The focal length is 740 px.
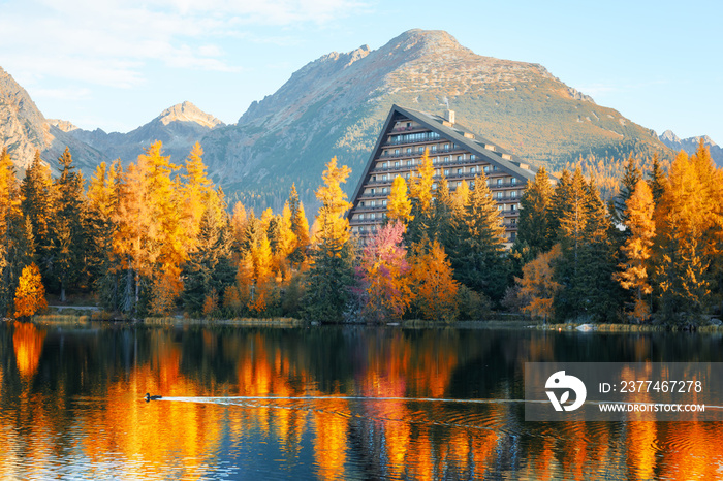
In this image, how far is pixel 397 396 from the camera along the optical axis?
37.8 meters

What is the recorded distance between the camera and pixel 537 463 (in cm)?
2484

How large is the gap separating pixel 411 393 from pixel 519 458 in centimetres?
1370

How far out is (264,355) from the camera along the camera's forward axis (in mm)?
56625

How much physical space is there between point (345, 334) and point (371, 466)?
5372 cm

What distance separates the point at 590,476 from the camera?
23453 mm

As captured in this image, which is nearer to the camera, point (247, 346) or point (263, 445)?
point (263, 445)

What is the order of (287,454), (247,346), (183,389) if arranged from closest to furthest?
(287,454) → (183,389) → (247,346)

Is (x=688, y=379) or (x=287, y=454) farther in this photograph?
(x=688, y=379)

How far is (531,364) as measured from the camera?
1944 inches

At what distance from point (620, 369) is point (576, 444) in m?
20.8

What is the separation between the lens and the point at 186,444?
27500mm

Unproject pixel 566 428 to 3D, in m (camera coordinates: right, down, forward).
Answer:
(8.43, 7.75, 30.58)

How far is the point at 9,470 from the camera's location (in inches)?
928

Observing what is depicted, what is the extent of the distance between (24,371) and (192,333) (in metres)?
31.5

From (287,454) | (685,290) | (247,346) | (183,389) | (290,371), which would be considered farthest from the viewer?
(685,290)

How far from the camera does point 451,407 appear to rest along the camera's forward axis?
34.7 metres

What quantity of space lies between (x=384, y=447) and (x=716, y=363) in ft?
106

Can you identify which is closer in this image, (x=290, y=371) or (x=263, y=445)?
(x=263, y=445)

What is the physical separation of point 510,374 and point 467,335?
97.3 feet

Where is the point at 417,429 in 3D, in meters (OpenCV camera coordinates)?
(2.27, 7.65, 30.05)

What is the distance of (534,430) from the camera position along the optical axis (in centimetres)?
2989

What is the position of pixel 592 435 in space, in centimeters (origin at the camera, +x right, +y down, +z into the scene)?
(911, 769, 2938)
